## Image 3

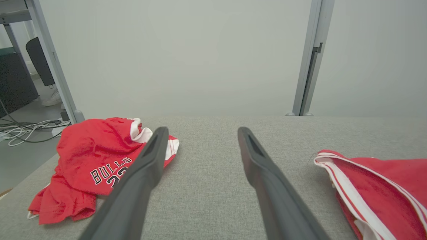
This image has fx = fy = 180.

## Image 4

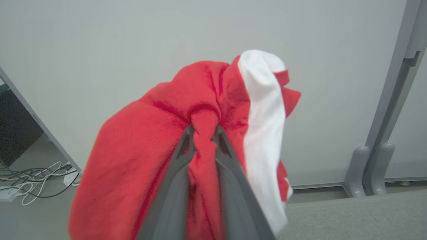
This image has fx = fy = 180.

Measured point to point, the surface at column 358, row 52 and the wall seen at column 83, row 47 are 617 mm apart.
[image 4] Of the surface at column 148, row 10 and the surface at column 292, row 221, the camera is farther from the surface at column 148, row 10.
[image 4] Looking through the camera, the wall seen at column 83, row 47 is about 412 mm away.
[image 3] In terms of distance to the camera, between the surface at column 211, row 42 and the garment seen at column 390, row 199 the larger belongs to the surface at column 211, row 42.
